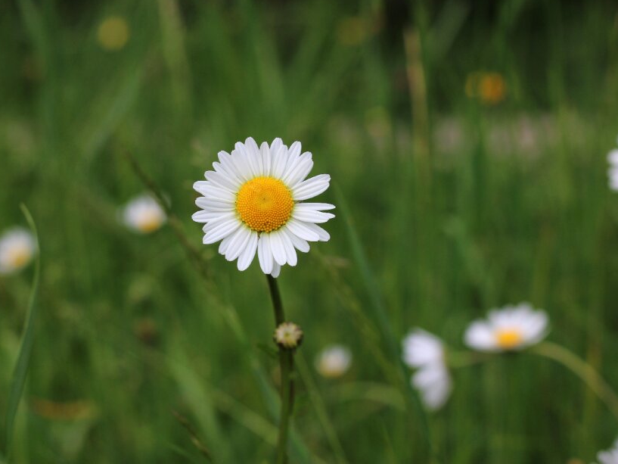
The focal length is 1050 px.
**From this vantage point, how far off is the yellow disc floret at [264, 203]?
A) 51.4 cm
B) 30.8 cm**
B

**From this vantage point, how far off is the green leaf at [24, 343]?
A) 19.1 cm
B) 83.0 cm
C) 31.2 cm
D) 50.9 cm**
C

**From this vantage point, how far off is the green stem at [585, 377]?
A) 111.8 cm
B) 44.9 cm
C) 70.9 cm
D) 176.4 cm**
B

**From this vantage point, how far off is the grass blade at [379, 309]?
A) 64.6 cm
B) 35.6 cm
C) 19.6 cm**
B

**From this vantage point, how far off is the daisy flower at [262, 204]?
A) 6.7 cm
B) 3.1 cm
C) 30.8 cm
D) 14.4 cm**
C

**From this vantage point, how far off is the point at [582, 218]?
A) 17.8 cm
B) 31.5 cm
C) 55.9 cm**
C

